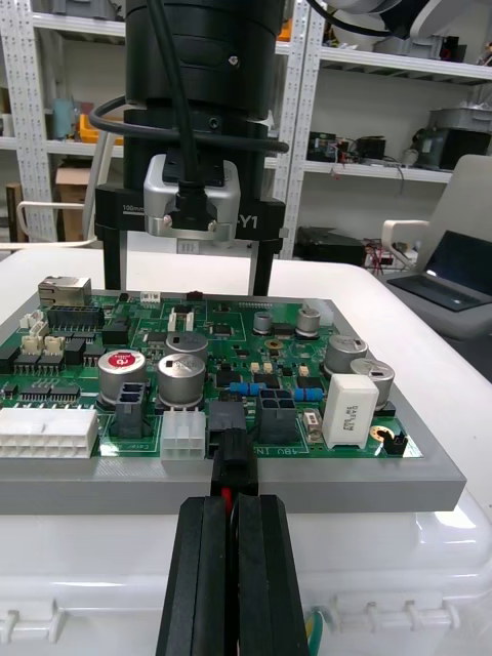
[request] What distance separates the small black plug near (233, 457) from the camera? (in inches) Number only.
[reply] 4.5
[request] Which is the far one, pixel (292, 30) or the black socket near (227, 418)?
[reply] pixel (292, 30)
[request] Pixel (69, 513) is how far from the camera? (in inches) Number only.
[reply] 5.0
